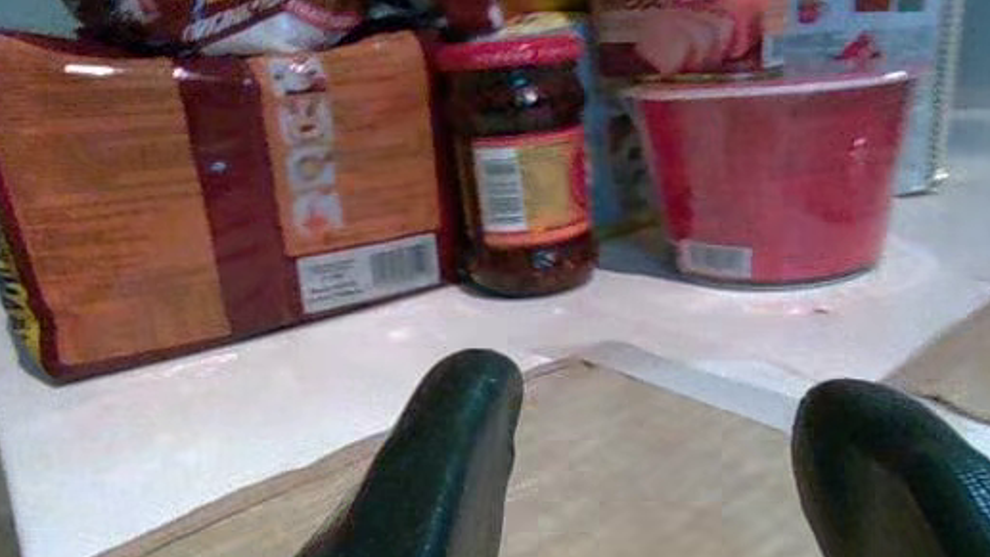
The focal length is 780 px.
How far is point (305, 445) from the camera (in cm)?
23.4
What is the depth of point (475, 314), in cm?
33.4
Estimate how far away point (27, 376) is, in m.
0.303
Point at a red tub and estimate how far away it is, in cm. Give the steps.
Position in the image: (772, 171)
Endpoints: (658, 187), (891, 176)
Apparent size = sqrt((891 - 658)^2 + (187 - 176)^2) = 233 px
Actual size ≈ 10.0 cm
Distance = focal length * actual size / apparent size = 780 * 10.0 / 233 = 33.5 cm
